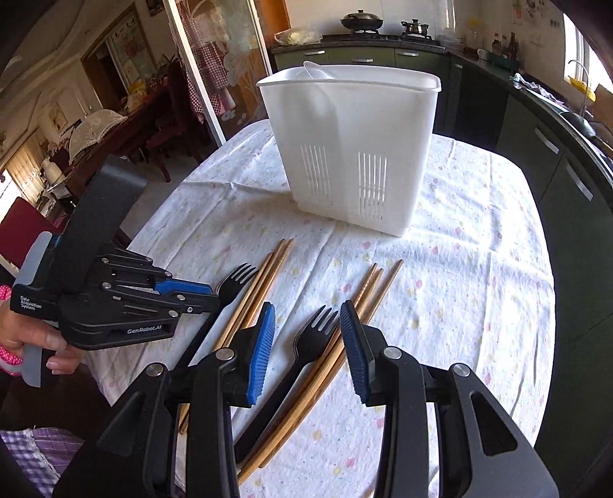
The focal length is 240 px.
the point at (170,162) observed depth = 209.0 cm.
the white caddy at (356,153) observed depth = 17.4 cm.
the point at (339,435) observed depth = 14.0 cm.
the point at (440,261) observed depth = 20.8 cm.
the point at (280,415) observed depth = 15.5 cm.
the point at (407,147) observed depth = 14.7 cm.
